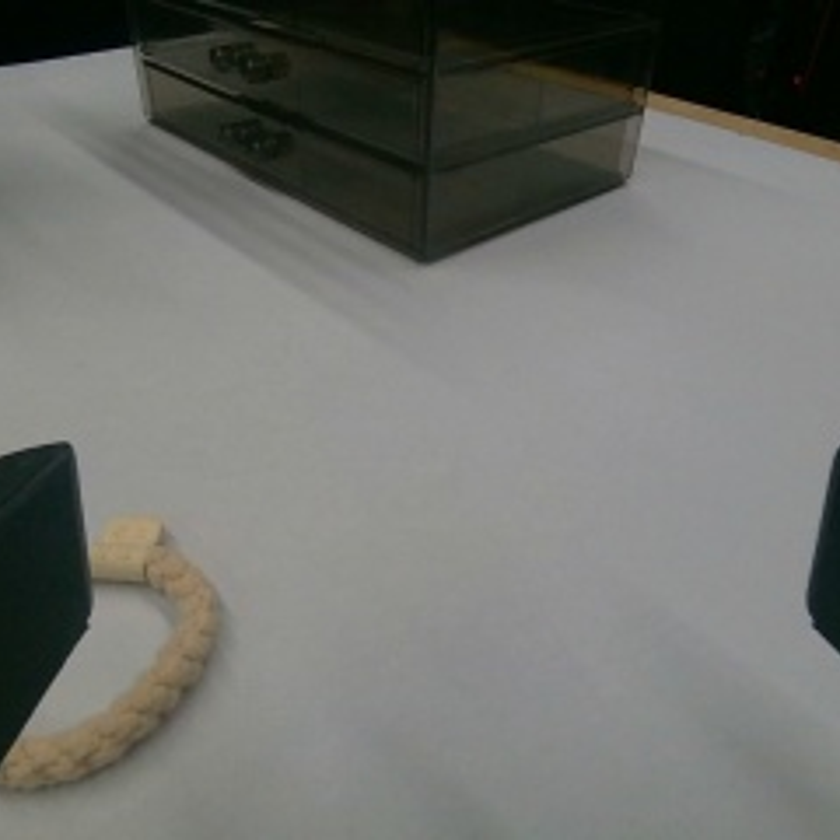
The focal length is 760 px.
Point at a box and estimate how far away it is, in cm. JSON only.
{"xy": [425, 113], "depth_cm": 26.1}
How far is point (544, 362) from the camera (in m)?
0.241
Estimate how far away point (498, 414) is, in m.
0.219
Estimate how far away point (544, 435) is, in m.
0.211
